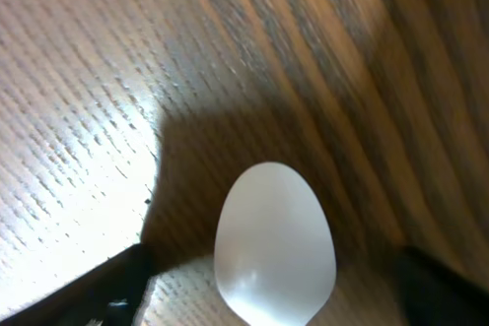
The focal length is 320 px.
### fingertips—the white spoon distance?
8 mm

